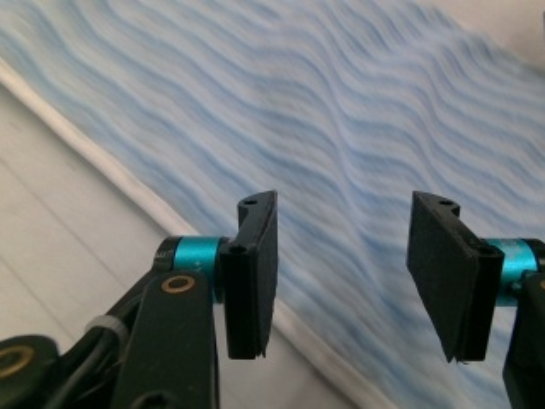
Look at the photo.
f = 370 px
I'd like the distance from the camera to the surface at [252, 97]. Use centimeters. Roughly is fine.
From the lens, the surface at [252, 97] is about 19 cm away.

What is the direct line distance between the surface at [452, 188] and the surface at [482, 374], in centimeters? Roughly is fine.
The distance of the surface at [452, 188] from the surface at [482, 374] is about 9 cm.

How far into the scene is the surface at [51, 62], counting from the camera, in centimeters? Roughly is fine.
In camera coordinates, the surface at [51, 62] has a depth of 18 cm.

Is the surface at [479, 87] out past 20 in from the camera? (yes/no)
no

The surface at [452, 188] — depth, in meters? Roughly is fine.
From the viewpoint of this photo, the surface at [452, 188] is 0.17 m away.

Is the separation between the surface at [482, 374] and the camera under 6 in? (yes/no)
yes

